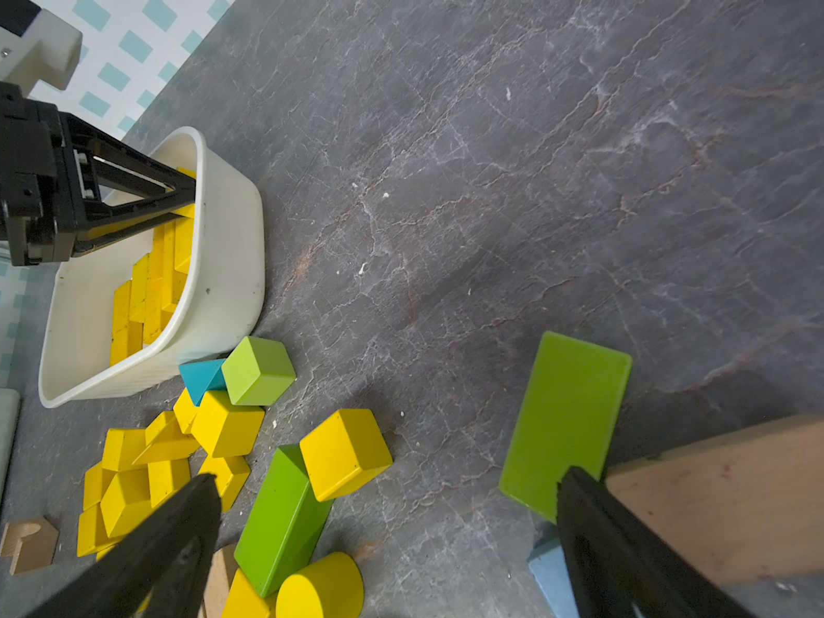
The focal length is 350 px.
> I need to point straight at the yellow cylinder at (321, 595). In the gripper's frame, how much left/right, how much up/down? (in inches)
Shift 1.1 in left and 3.7 in down.
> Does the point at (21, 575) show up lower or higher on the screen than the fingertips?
The point at (21, 575) is lower in the image.
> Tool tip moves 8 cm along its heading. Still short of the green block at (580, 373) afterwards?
No
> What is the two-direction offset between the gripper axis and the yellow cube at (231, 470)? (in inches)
Move 3.9 in left and 4.1 in down.
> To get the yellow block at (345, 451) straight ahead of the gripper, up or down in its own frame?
You'd move down.
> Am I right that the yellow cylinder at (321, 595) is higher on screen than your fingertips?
No.
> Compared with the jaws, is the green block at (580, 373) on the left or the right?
That's right.
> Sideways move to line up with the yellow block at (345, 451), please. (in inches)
0.8 in left, more or less.
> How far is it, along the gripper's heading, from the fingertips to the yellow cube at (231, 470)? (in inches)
Looks like 3.7 in.
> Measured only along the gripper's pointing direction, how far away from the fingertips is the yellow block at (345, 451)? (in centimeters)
5.6 cm more.
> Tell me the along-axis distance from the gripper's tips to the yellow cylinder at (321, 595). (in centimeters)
Around 2.3 cm to go.
